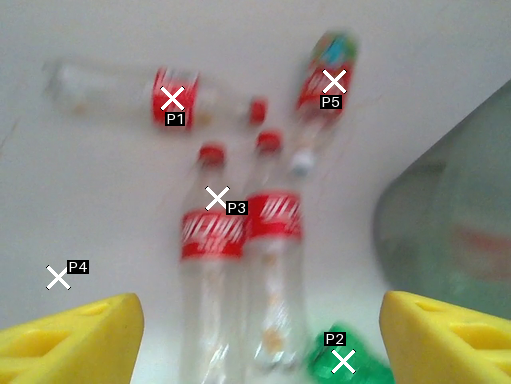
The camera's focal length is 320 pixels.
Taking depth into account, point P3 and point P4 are 173 millimetres apart.
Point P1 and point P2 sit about 309 millimetres from each other.
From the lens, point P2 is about 275 millimetres away.
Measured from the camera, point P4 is 307 millimetres away.
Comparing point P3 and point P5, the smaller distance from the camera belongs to point P3.
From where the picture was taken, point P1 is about 339 millimetres away.
